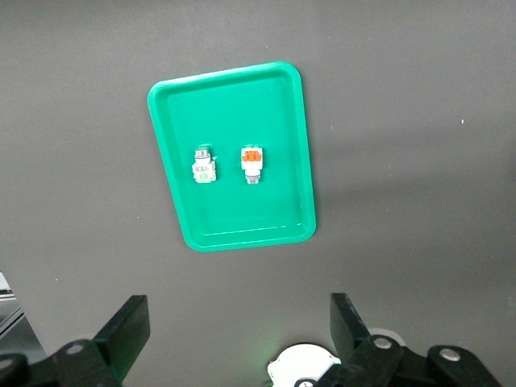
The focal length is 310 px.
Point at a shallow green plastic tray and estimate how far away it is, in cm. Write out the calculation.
Position in the image: (228, 110)
Endpoints: (221, 71), (246, 247)
Size in the image = sqrt((246 - 221)^2 + (247 - 71)^2) = 178 px
Real size: about 33.4 cm
Distance from the camera = focal length * real size / size in the image = 310 * 33.4 / 178 = 58.2 cm
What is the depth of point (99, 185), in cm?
63.7
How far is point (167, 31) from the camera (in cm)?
52.4
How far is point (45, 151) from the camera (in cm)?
61.6
